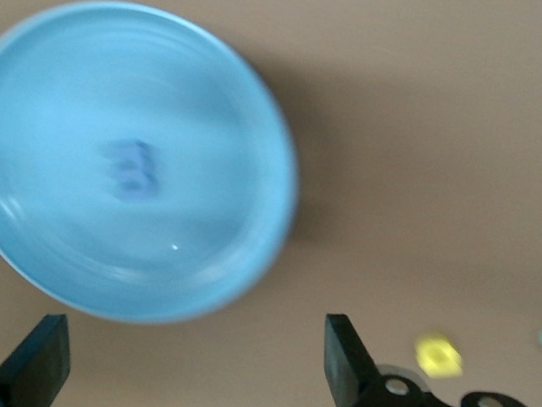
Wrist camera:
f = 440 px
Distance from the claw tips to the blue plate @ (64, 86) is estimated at 16.2 cm.
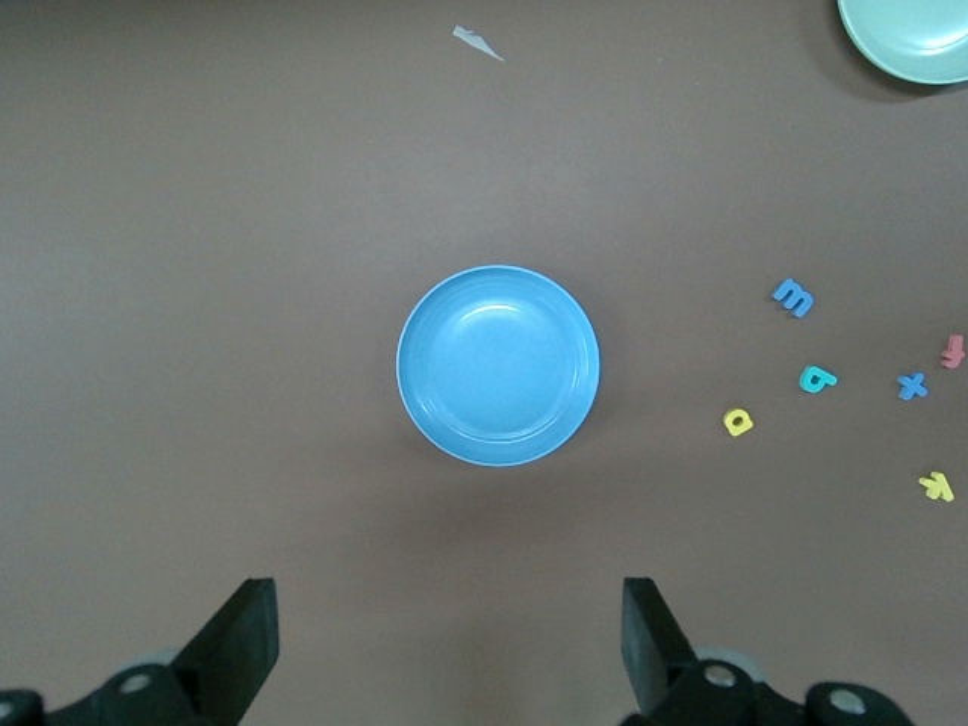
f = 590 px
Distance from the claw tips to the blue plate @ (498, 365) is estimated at 43.0 cm.
